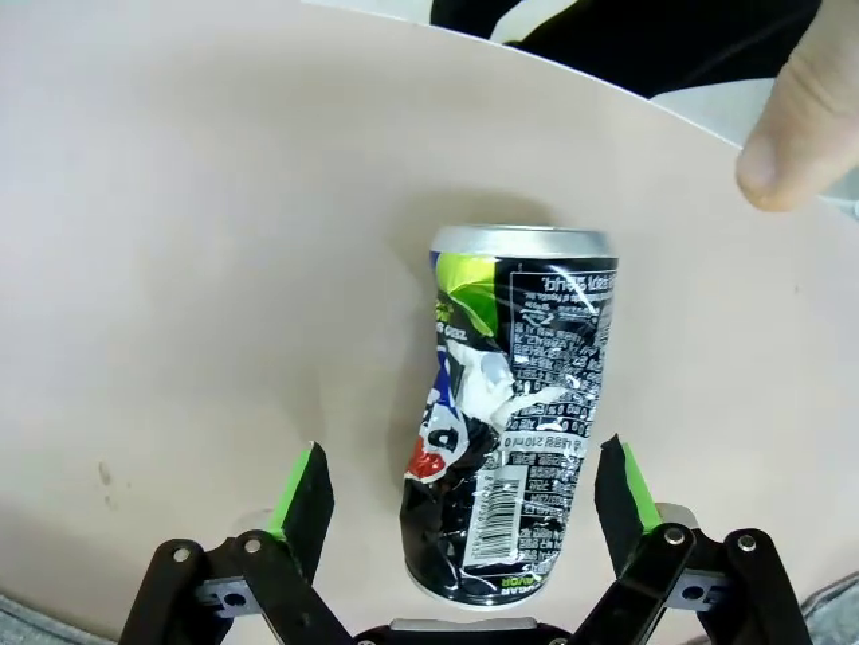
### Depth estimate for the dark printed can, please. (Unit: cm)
11.2 centimetres

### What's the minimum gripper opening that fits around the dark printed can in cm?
4.6 centimetres

